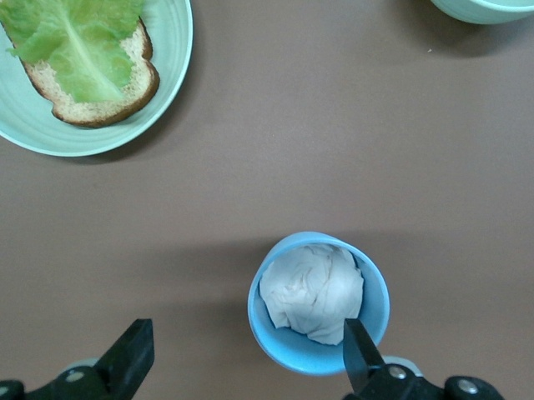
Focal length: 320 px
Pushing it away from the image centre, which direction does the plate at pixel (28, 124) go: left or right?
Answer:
Left
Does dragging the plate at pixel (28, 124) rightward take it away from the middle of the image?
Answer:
No
